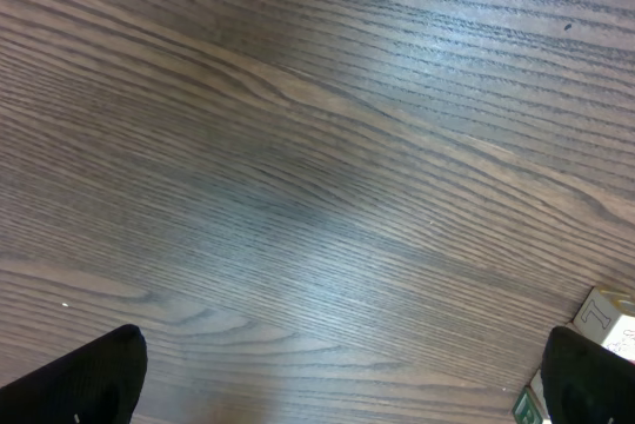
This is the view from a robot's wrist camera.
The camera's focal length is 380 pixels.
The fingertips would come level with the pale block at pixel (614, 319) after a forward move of 106 millimeters.
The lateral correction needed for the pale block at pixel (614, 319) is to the right.
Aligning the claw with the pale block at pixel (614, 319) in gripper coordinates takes 167 millimeters right and 86 millimeters down.
